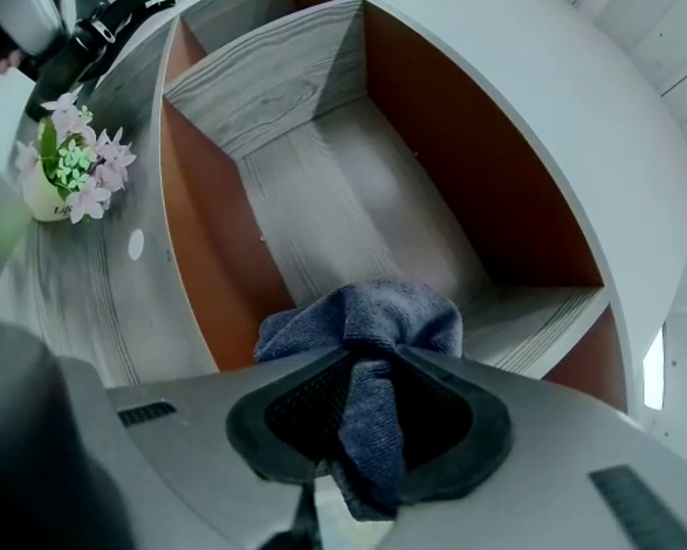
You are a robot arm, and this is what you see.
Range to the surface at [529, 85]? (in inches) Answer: 6.9 inches
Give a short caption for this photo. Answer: Gripper holding a cloth over an empty shelf
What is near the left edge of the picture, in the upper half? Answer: pink flowers in a pot
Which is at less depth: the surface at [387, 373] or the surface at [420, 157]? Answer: The surface at [387, 373]
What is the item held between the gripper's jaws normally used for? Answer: wiping and cleaning surfaces
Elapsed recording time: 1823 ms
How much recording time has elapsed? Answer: The elapsed recording time is 1823 ms.
